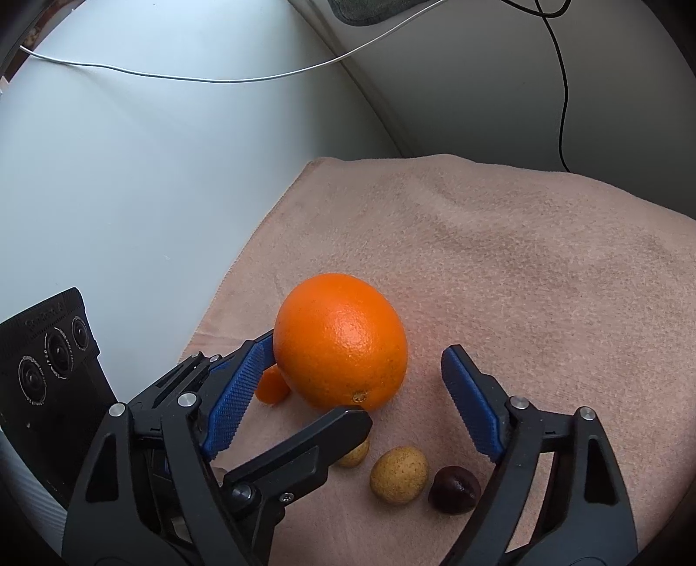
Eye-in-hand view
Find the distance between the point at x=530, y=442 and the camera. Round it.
around 5 cm
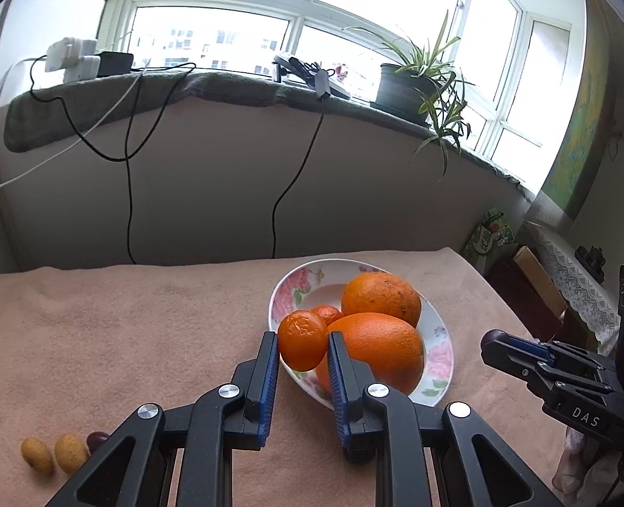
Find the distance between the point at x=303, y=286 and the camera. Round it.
around 26 cm
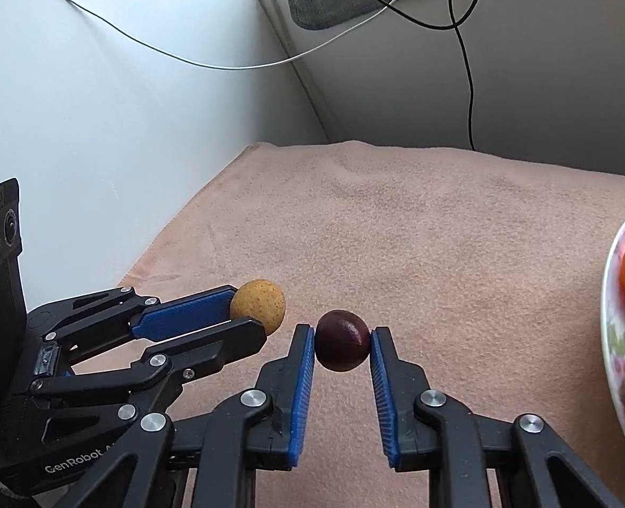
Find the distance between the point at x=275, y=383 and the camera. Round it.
around 9 cm
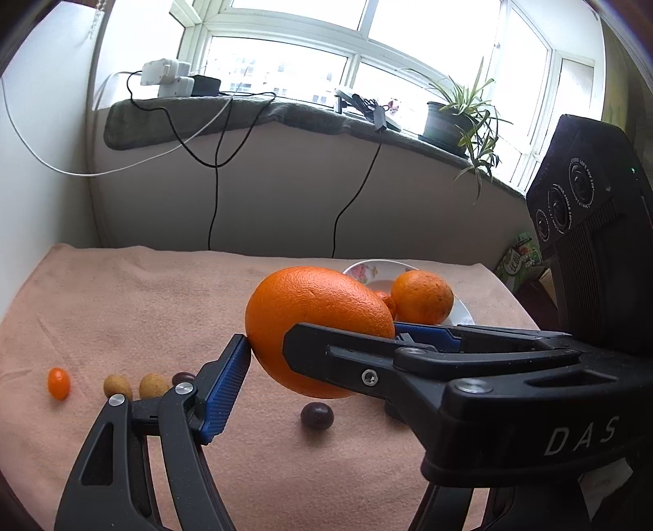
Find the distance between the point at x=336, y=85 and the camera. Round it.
around 96 cm
